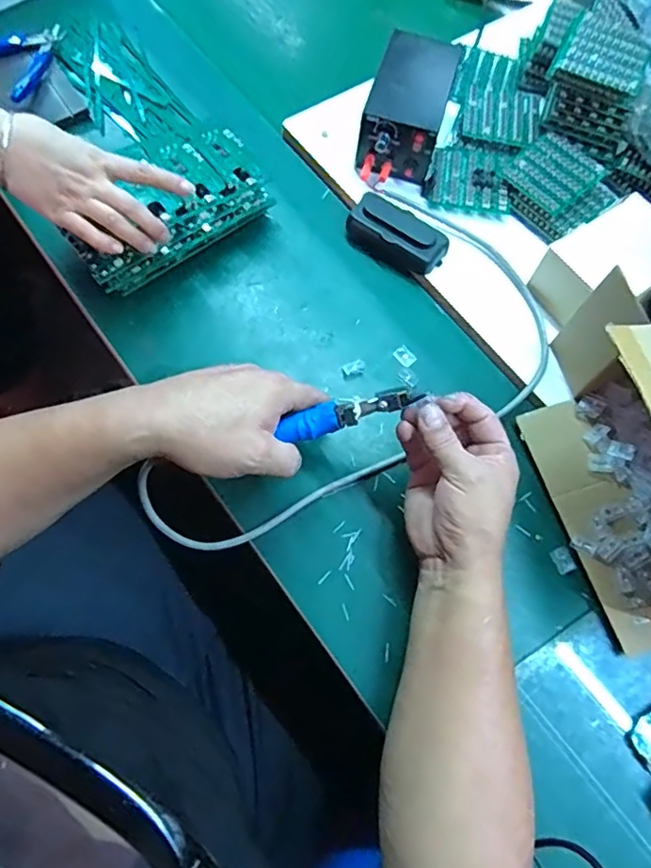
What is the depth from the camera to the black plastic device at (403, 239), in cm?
58.7
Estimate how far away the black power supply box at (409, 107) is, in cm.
60.1
